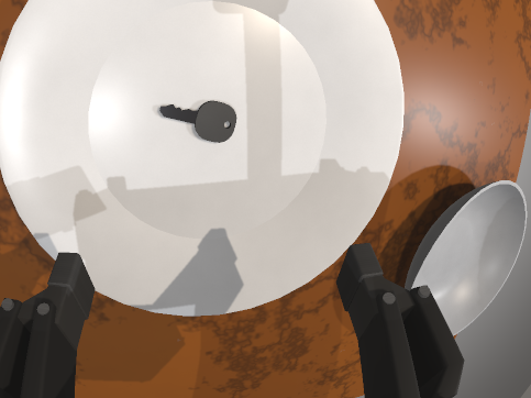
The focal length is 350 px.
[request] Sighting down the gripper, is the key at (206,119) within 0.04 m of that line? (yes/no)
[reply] Yes.
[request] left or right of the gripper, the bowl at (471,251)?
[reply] Right.
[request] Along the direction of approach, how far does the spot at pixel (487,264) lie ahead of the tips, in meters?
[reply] About 0.073 m.
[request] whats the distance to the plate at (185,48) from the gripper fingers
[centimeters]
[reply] About 11.8 cm.
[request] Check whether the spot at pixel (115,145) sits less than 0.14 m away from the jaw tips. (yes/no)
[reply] Yes.
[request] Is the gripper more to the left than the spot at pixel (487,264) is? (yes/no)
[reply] Yes.
